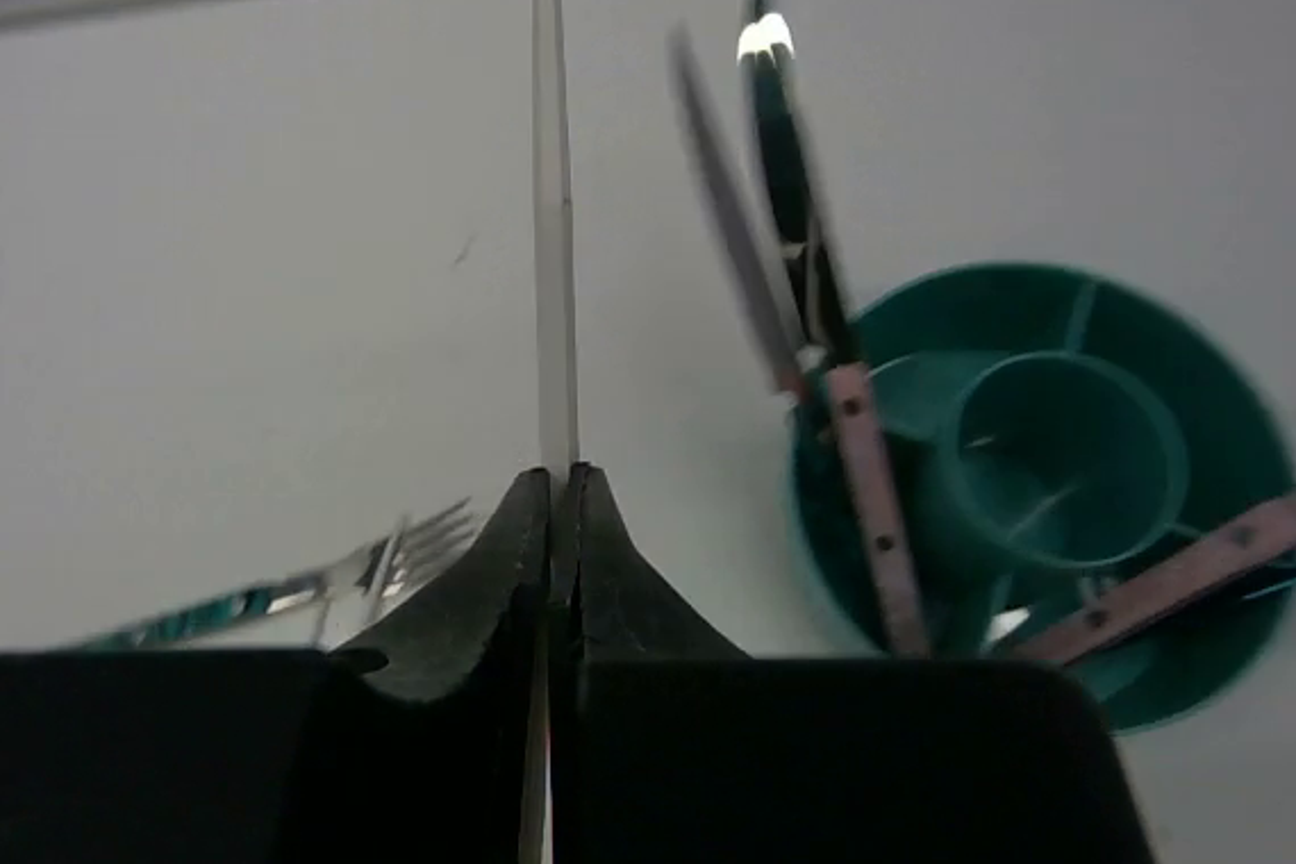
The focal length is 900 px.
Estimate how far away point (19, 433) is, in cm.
42.2
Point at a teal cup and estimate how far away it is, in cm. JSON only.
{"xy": [1053, 476], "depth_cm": 28.6}
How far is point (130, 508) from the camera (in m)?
0.401
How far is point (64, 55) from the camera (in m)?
0.512
